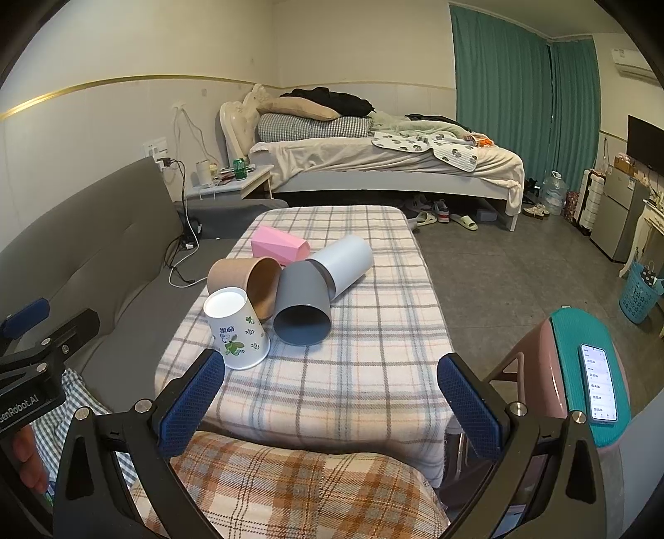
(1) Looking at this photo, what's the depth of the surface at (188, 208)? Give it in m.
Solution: 1.007 m.
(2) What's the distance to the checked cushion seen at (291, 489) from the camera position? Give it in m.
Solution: 0.150 m.
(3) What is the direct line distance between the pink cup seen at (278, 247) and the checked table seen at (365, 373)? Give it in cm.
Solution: 26.5 cm.
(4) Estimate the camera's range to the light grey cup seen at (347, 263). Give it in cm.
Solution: 36.7 cm.
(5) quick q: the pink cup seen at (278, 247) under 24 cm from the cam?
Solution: Nope.
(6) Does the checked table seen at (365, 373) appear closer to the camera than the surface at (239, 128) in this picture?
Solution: Yep.
